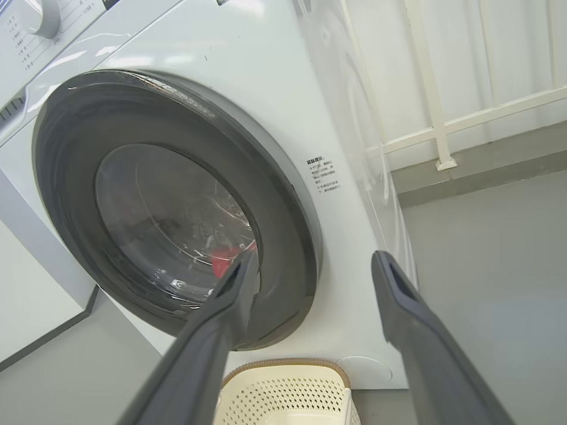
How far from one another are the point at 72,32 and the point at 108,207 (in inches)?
10.46

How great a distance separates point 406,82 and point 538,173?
590 millimetres

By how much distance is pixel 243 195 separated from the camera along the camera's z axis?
0.37 m

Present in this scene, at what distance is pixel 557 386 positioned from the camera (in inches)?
16.56

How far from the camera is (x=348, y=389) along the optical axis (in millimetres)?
444

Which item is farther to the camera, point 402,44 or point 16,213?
point 16,213

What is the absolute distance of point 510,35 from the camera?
965 mm

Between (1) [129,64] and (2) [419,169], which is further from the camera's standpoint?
(2) [419,169]

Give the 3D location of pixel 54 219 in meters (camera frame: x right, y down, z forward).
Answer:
(-0.399, 0.013, 0.522)

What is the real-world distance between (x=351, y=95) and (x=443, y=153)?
0.91m

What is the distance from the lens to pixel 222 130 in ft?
1.05

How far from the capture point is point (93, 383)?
1.08 meters

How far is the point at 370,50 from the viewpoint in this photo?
1.13 m

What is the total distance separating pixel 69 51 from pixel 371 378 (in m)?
0.70

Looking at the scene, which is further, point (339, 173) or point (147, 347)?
point (147, 347)

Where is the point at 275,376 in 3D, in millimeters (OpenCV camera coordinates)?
(-18, 345, 585)

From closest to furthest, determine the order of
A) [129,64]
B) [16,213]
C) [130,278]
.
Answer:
[129,64], [130,278], [16,213]

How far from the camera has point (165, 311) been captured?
1.844 feet

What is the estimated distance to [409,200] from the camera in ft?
3.87

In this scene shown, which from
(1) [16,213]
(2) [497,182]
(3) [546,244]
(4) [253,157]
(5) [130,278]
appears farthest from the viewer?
(1) [16,213]

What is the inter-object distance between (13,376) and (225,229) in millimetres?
1808

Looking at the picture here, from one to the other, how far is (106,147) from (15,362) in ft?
6.55

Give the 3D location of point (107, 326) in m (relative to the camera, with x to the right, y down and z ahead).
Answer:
(-0.906, 0.585, 1.491)
